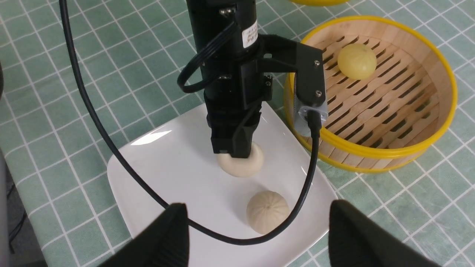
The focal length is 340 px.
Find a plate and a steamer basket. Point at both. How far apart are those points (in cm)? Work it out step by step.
Plate: pixel (170, 157), depth ≈ 46.9 cm
Steamer basket: pixel (391, 108), depth ≈ 48.5 cm
Gap in the image plane ≈ 32.1 cm
Depth gap = 48.5 - 46.9 = 1.6 cm
Straight-line distance = √(gap in the image plane² + depth gap²) = √(32.1² + 1.6²) = 32.1 cm
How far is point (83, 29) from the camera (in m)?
0.582
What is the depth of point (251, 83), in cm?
30.6
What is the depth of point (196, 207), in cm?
43.9
